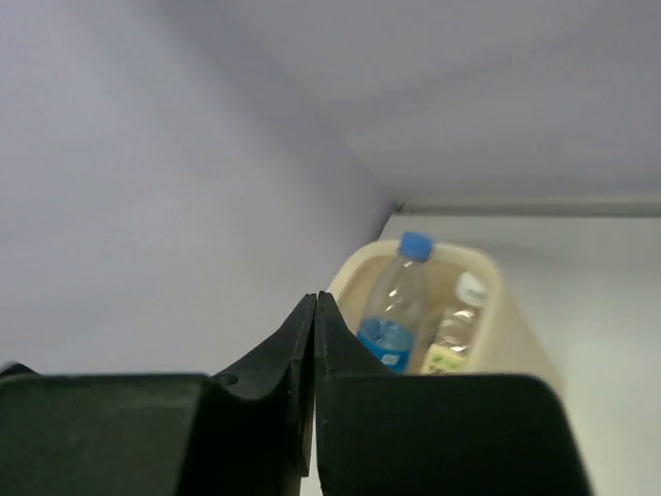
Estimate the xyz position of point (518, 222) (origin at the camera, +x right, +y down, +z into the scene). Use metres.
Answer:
(0.320, -0.049, 0.698)

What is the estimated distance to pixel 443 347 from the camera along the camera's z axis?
392mm

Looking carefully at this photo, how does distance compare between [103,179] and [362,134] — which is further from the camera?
[362,134]

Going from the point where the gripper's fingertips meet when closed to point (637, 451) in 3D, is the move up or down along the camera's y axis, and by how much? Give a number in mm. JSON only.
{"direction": "down", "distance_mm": 194}

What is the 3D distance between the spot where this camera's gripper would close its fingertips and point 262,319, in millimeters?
622

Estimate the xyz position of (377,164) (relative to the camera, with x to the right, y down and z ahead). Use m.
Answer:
(0.093, -0.179, 0.849)

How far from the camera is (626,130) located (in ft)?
1.664

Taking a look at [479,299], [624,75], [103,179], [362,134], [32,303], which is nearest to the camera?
[479,299]

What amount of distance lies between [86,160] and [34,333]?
23.8cm

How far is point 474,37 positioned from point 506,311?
0.349 metres

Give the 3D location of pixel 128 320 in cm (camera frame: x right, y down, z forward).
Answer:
(-30.3, 10.4, 60.3)

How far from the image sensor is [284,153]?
751mm

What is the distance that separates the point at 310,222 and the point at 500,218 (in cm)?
35.1

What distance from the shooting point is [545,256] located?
631 millimetres

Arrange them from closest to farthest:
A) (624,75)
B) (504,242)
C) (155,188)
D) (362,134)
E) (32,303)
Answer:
(624,75) → (32,303) → (155,188) → (504,242) → (362,134)

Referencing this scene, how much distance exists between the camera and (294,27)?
62.8 centimetres

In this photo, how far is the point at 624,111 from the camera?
48.7 centimetres

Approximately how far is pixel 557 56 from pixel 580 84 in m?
0.048

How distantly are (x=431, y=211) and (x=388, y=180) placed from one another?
112 millimetres

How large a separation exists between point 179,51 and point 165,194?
22.0 centimetres

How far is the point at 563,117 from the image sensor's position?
0.535m

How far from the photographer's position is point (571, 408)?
49.2cm

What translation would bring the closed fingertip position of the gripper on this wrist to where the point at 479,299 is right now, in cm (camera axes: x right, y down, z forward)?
(13.6, 2.4, 21.4)

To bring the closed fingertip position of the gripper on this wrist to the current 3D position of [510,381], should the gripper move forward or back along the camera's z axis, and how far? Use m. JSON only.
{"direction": "back", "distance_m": 0.115}

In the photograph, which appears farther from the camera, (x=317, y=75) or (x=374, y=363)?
(x=317, y=75)

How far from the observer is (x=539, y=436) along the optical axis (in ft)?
0.100

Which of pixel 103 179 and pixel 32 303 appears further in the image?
pixel 103 179
